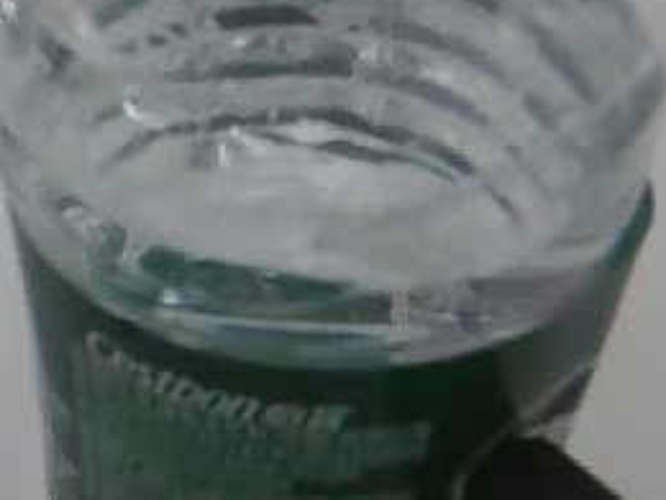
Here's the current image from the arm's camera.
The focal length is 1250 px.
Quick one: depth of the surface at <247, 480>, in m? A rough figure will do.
0.12 m
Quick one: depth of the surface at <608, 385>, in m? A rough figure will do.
0.21 m
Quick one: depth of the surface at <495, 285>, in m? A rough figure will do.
0.11 m
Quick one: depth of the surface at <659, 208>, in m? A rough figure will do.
0.24 m
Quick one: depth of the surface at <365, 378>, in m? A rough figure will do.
0.11 m
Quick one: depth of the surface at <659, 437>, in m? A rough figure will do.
0.20 m
